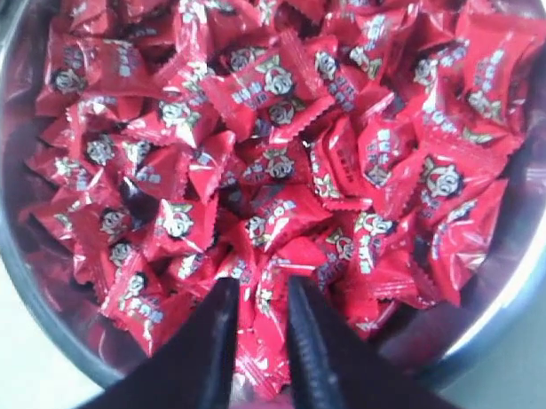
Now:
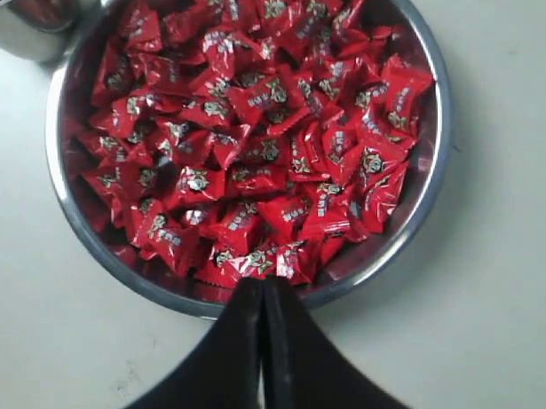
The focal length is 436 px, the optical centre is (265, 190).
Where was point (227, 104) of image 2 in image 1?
[205, 102]
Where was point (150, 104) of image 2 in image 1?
[99, 111]
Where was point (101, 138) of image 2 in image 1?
[57, 160]
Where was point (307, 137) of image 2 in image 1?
[332, 144]
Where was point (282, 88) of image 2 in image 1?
[285, 70]
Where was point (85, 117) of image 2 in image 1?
[39, 130]
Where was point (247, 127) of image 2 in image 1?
[230, 137]
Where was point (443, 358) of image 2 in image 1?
out of view
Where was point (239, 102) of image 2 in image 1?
[220, 99]
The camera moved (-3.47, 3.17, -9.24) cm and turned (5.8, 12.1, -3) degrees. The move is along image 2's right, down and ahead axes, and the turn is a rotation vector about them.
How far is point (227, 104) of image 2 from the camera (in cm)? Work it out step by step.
Match in image 1: (205, 102)
Lens distortion: small
With the camera's turn undone = (205, 102) rotated by (-5.8, -12.1, 3) degrees = (112, 138)
Parallax in x = 112 − 227 = -115 px
Pixels from centre = 112 − 265 = -153 px
Depth = (focal length × move right − pixels from centre × move ahead) ÷ parallax = (436 × (-3.47) − (-153) × (-9.24)) ÷ (-115) = (-1512.92 − 1413.72) ÷ (-115) = -2926.64 ÷ (-115) = 25.4 cm
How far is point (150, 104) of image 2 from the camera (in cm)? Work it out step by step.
Match in image 1: (99, 111)
Lens distortion: small
With the camera's turn undone = (99, 111) rotated by (-5.8, -12.1, 3) degrees = (-10, 138)
Parallax in x = -10 − 150 = -160 px
Pixels from centre = -10 − 265 = -275 px
Depth = (focal length × move right − pixels from centre × move ahead) ÷ parallax = (436 × (-3.47) − (-275) × (-9.24)) ÷ (-160) = (-1512.92 − 2541) ÷ (-160) = -4053.92 ÷ (-160) = 25.3 cm
